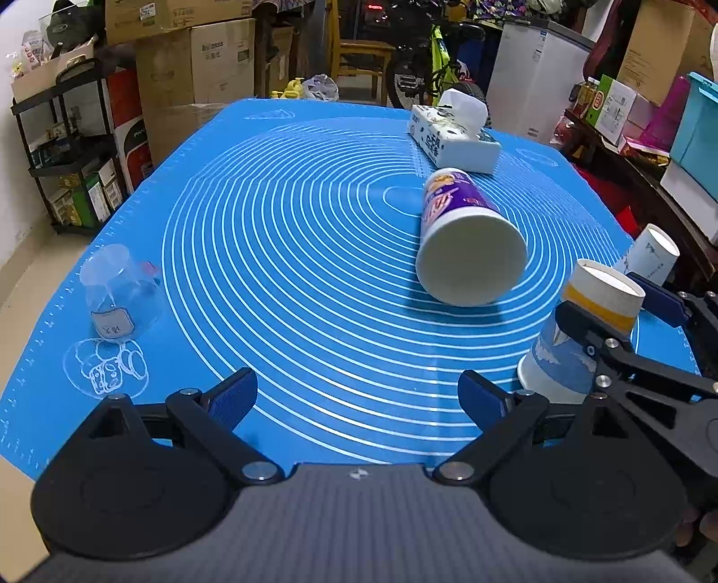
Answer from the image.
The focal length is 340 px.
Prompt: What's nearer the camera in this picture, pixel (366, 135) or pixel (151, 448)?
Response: Looks like pixel (151, 448).

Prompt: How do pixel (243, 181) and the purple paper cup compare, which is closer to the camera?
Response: The purple paper cup is closer.

